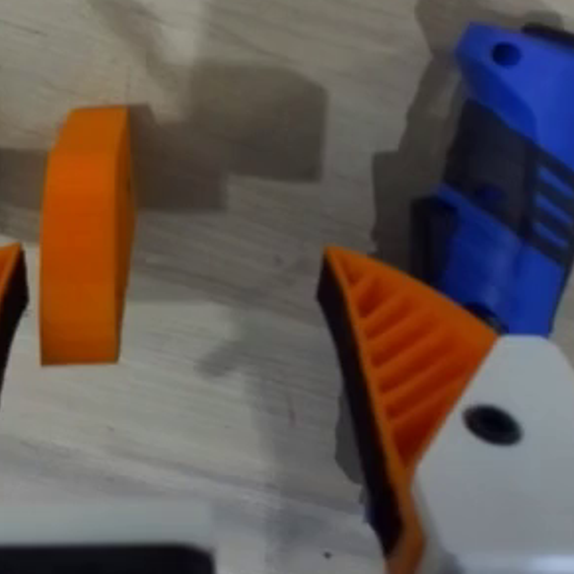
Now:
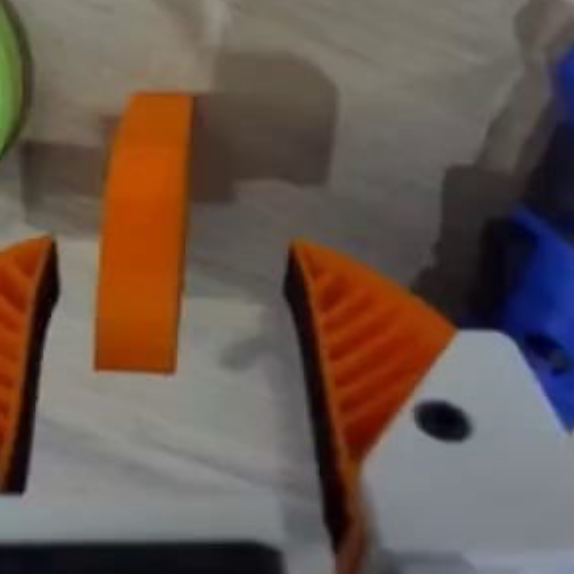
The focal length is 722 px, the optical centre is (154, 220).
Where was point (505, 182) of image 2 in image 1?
[428, 163]
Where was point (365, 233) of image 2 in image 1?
[306, 225]
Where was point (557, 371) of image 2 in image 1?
hidden
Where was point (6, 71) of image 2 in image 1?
out of view
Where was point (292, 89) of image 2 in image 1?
[220, 93]
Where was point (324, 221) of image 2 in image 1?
[266, 217]
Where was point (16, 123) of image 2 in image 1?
out of view
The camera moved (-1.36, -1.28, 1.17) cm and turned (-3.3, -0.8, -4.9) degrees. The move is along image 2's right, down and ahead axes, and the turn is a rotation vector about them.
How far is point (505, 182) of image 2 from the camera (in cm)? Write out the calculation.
Same point in image 1: (428, 163)
Lens distortion: small
Without the rotation = (428, 163) rotated by (3.3, 0.8, 4.9) degrees = (447, 145)
Parallax in x = 447 − 505 = -58 px
Pixels from centre = 447 − 154 = 293 px
Depth = (focal length × move right − pixels from centre × move ahead) / parallax = (722 × (-1.36) − 293 × 1.17) / (-58) = (-981.92 − 342.81) / (-58) = -1324.73 / (-58) = 22.8 cm
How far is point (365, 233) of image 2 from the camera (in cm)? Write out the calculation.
Same point in image 1: (306, 225)
Lens distortion: small
Without the rotation = (306, 225) rotated by (3.3, 0.8, 4.9) degrees = (317, 197)
Parallax in x = 317 − 365 = -48 px
Pixels from centre = 317 − 154 = 163 px
Depth = (focal length × move right − pixels from centre × move ahead) / parallax = (722 × (-1.36) − 163 × 1.17) / (-48) = (-981.92 − 190.71) / (-48) = -1172.63 / (-48) = 24.4 cm
